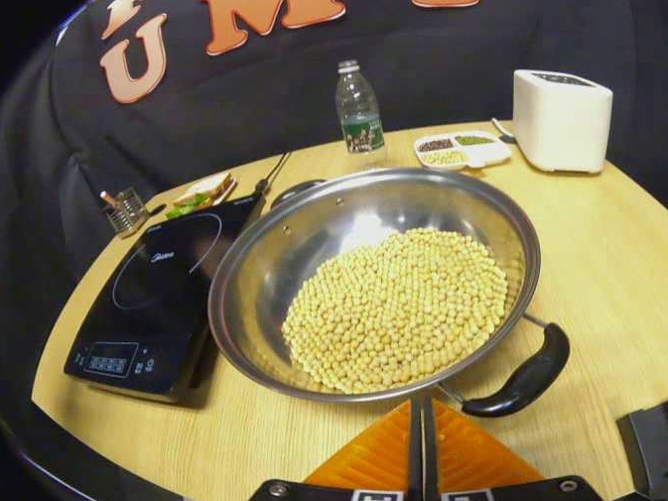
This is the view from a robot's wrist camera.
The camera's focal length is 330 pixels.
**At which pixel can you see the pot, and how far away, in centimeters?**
x=336, y=241, 32.5 cm

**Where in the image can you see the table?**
x=654, y=291

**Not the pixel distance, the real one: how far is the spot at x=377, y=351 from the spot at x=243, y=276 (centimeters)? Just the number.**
13.8

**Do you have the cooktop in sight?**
yes

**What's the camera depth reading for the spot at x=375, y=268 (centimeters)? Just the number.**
28.7

